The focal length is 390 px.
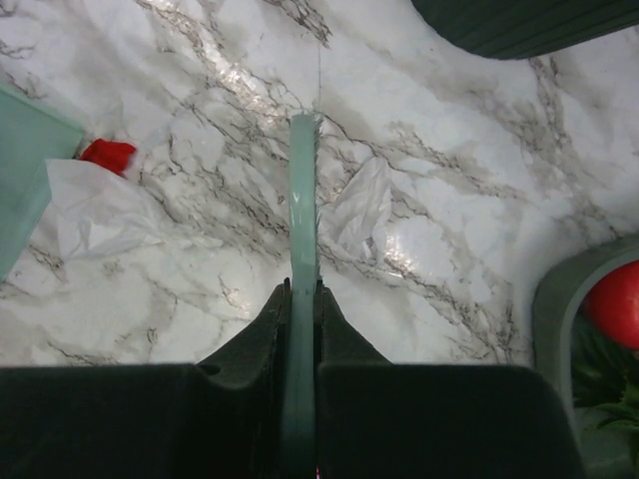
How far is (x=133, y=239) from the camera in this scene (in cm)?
29.9

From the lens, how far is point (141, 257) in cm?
30.3

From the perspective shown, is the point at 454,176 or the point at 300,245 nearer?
the point at 300,245

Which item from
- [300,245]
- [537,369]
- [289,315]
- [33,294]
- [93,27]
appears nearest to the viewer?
[289,315]

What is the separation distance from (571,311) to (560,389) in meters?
0.060

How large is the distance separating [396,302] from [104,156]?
0.831 ft

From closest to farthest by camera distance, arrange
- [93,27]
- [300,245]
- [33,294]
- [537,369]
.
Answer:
1. [300,245]
2. [93,27]
3. [33,294]
4. [537,369]

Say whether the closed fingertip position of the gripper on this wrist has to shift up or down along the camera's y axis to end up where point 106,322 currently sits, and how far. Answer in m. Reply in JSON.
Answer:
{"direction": "down", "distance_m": 0.045}

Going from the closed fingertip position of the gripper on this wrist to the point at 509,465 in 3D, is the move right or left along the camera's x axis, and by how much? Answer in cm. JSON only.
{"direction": "right", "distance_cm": 1.9}

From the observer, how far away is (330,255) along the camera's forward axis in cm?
31.6

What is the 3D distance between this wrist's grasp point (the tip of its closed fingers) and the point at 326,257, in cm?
16.7

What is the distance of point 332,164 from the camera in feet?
0.993

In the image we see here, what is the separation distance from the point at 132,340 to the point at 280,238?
14.6 cm

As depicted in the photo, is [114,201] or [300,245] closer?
[300,245]

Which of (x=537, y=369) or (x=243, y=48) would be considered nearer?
(x=243, y=48)

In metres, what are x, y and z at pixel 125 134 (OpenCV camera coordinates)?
(-0.144, -0.079, 0.285)

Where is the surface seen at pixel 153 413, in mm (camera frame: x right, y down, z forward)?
(-13, 13, 30)

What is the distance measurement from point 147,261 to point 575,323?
0.369 meters

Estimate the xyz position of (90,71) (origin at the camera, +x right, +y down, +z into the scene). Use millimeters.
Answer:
(-165, -121, 276)

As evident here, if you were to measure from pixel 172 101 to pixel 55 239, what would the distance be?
0.138 meters

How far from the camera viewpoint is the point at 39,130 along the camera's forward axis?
28.0cm

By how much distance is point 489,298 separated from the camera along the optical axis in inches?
13.19

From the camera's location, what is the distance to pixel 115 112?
282 mm

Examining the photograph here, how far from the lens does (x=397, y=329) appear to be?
0.333 m

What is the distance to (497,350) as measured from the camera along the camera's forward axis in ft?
1.132

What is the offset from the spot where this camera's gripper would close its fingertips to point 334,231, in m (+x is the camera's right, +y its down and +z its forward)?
(0.016, -0.028, 0.163)

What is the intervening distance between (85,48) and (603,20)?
1.054 ft
